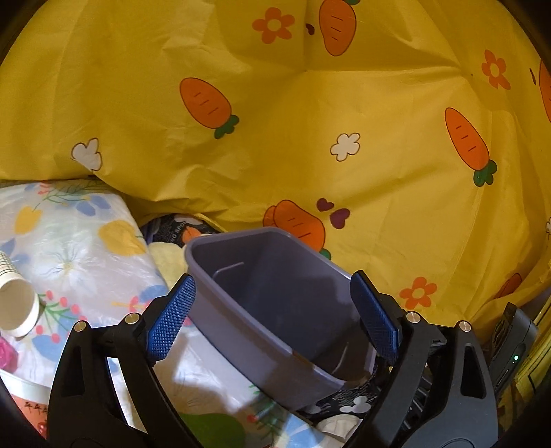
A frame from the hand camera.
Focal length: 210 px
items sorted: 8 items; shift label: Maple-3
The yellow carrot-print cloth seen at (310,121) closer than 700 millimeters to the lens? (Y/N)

Y

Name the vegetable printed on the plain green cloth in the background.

The cloth is yellow; it has carrots.

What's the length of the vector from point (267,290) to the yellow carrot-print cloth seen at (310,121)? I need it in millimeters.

375 millimeters

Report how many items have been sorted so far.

8 items

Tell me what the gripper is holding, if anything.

Nothing; it appears empty

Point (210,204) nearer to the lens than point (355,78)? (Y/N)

N

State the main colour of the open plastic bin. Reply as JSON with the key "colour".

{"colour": "grey-purple"}

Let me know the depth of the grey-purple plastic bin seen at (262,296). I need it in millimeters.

408 millimeters

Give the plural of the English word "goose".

Geese

